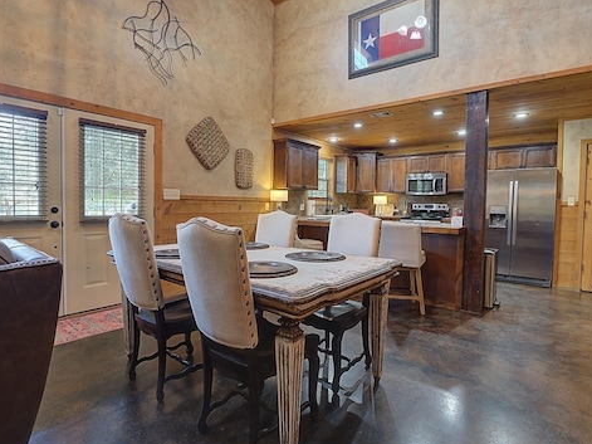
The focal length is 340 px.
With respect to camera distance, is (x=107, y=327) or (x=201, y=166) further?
(x=201, y=166)

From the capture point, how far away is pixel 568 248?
474 centimetres

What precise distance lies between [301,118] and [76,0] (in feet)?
9.83

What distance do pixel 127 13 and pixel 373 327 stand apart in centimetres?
413

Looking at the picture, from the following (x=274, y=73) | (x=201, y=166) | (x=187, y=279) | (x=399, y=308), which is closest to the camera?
(x=187, y=279)

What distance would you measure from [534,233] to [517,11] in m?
3.00

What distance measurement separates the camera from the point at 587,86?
3.47 meters

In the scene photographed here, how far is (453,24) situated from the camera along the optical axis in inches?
150

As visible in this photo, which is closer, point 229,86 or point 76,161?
point 76,161

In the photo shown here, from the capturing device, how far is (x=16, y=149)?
3040 mm

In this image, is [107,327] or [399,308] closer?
[107,327]

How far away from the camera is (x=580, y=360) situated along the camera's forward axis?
8.26 ft

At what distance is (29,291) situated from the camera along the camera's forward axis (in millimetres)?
899

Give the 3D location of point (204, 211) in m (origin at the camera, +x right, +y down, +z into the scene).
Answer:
(-1.25, -0.14, 4.59)

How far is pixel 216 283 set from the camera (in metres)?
1.43

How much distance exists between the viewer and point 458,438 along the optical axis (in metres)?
1.67

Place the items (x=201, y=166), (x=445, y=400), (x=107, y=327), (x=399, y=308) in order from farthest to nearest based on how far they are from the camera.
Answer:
(x=201, y=166)
(x=399, y=308)
(x=107, y=327)
(x=445, y=400)

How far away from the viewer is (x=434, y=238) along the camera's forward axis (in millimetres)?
3911

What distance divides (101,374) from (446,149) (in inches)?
266

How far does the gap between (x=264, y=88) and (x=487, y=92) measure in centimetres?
323

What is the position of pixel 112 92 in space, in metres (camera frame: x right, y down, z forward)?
(-1.99, -1.41, 3.63)

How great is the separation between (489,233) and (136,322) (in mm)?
5193

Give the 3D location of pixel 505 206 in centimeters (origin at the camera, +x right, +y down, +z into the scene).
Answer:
(322, -24, 512)
